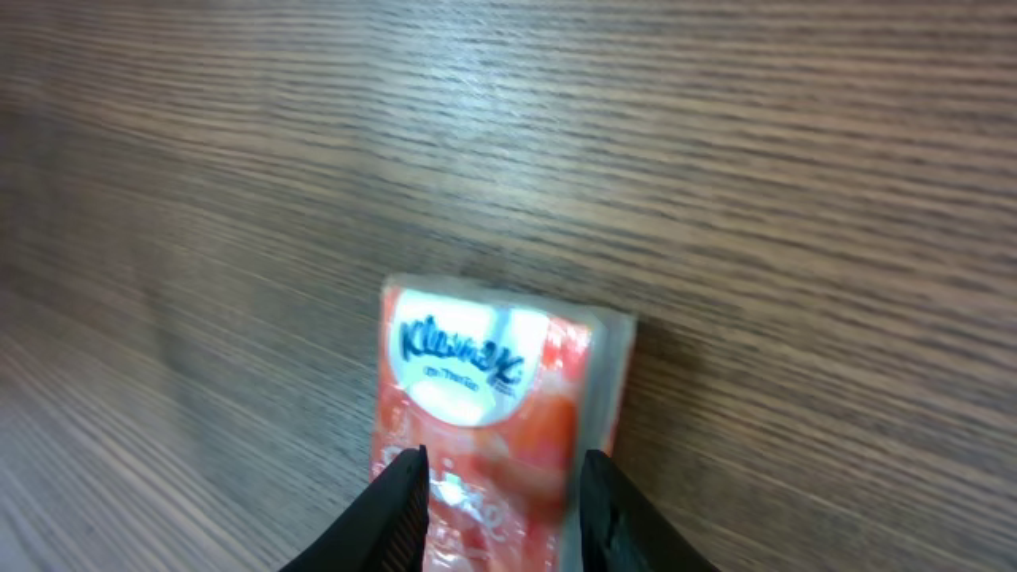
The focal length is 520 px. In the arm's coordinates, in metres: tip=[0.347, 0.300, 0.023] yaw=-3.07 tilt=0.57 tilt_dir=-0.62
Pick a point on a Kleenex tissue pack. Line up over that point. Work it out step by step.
Kleenex tissue pack: at (496, 374)
Where the gripper would land: (513, 464)
Error right in the picture ≈ -0.003 m
Error up in the picture ≈ 0.017 m
Picture right, in the arm's axes = (cos(yaw), sin(yaw)) = (cos(-3.07), sin(-3.07)) = (-0.997, -0.072)
Picture up, in the arm's axes = (-sin(yaw), cos(yaw)) = (0.072, -0.997)
Move = error right × picture right + error up × picture up = -0.003 × (-0.997, -0.072) + 0.017 × (0.072, -0.997) = (0.004, -0.017) m
Target = tip + move = (0.347, 0.300) + (0.004, -0.017) = (0.351, 0.283) m
Length of the move = √(0.004² + (-0.017)²) = 0.017 m
Already lined up (within 0.02 m)? 0.017 < 0.02, so yes
